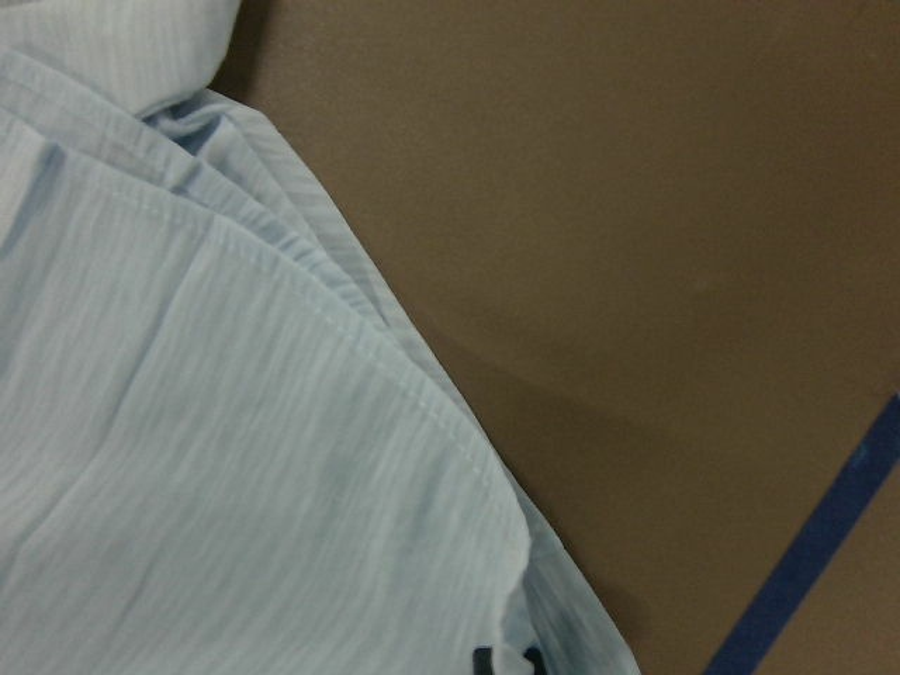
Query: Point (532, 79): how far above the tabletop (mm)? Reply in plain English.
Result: Its height is 0 millimeters.
